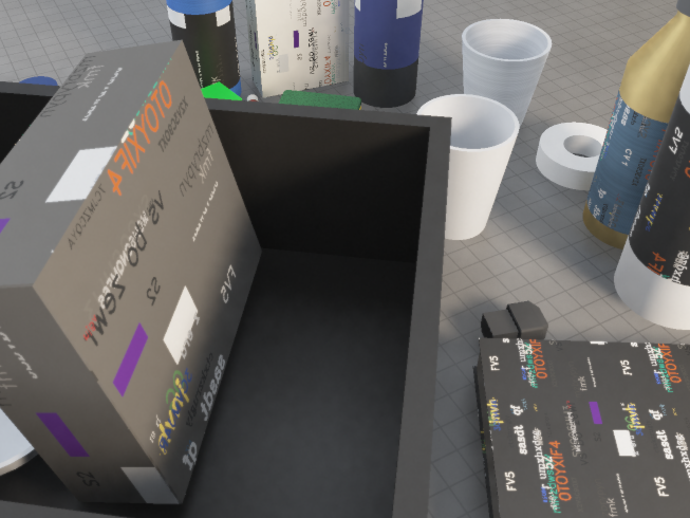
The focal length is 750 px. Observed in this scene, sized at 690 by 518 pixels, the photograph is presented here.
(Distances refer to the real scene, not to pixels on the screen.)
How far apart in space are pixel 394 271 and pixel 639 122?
0.629ft

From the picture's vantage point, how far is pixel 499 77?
625 millimetres

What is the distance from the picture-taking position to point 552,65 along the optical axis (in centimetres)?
76.1

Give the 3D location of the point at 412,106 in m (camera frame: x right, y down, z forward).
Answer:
(0.063, -0.142, 0.705)

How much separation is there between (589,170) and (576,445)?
0.880 feet

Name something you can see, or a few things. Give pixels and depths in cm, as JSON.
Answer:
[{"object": "plug", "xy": [515, 322], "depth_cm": 48.6}, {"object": "cup", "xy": [473, 165], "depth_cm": 51.1}]

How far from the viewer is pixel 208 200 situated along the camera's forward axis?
1.482 ft

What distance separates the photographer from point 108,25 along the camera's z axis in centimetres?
81.7

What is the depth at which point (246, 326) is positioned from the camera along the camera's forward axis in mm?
503

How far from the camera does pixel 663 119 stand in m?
0.487

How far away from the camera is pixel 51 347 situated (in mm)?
314

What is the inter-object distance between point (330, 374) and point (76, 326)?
0.641ft

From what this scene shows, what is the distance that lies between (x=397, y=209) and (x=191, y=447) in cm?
21.0

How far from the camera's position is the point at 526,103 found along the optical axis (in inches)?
25.84

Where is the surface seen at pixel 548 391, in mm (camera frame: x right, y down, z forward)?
(117, 76, 434)
